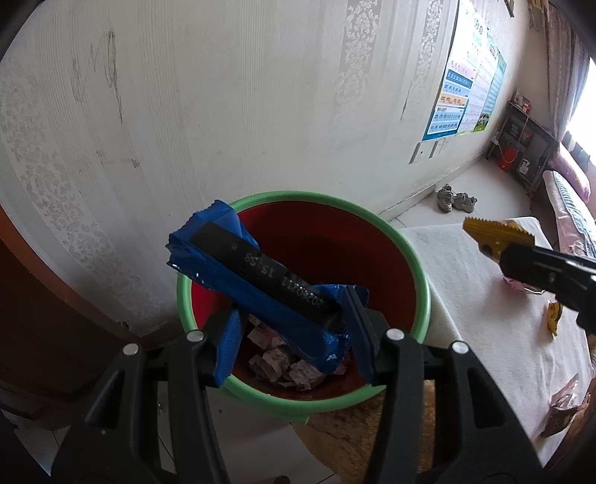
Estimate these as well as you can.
Does the blue wrapper at [238, 271] appear closer to the camera than point [273, 195] in this picture?
A. Yes
B. No
A.
distance from camera to point [364, 74]?
A. 15.9cm
B. 34.2cm
B.
From this vantage point, how far off is point [453, 186]?
A. 55.9cm
B. 122.5cm
B.
Which has the larger distance to the camera, point [468, 169] or point [154, 332]?
A. point [154, 332]
B. point [468, 169]
B.
Need depth of point [369, 149] from the camera.
A. 6.0cm
B. 25.4cm
C. 12.4cm
D. 52.2cm
D.
Let me know the depth of point [476, 211].
A. 109.4cm
B. 322.2cm
C. 187.8cm
D. 63.8cm
A.
Estimate how far the blue wrapper at [238, 271] lies from point [364, 74] in the physical scene.
A. 30.4cm
B. 43.1cm
B.
